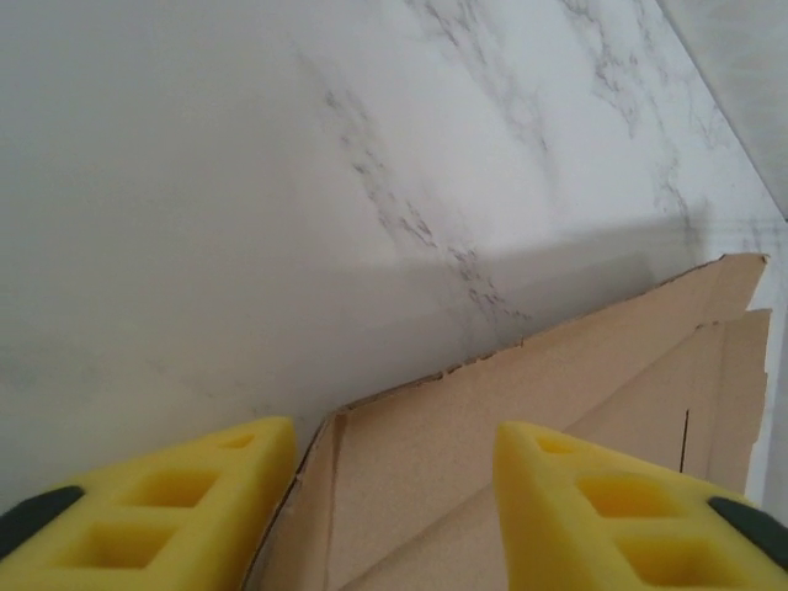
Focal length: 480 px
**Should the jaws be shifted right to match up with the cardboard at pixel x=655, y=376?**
Yes

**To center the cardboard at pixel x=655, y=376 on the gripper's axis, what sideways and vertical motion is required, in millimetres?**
Right 135 millimetres, then down 89 millimetres

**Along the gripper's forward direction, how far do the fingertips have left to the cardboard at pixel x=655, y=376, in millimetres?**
132 millimetres

